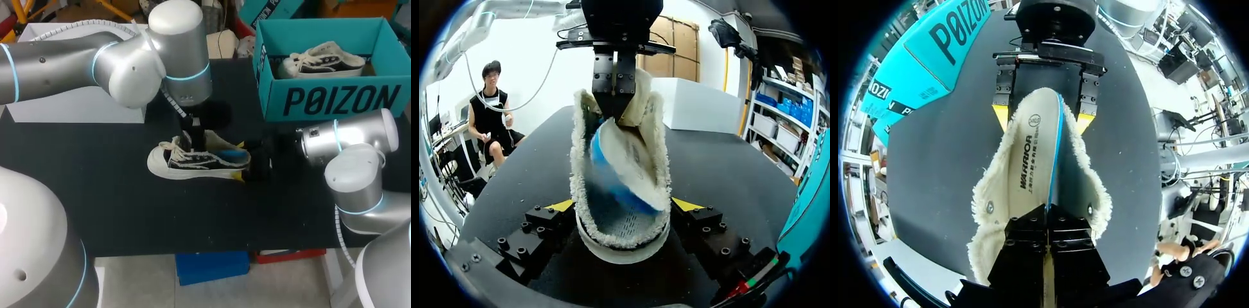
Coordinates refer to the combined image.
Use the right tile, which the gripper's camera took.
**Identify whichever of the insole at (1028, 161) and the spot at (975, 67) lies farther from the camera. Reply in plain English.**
Checking the insole at (1028, 161) against the spot at (975, 67), the farther from the camera turns out to be the spot at (975, 67).

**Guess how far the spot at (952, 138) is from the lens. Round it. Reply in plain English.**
The z-distance from the camera to the spot at (952, 138) is 18 centimeters.

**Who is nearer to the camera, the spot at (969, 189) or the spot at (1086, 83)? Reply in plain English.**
When the spot at (969, 189) and the spot at (1086, 83) are compared by distance to the camera, the closer is the spot at (1086, 83).

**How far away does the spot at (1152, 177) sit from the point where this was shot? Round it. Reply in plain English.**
The camera is separated from the spot at (1152, 177) by 18 centimeters.

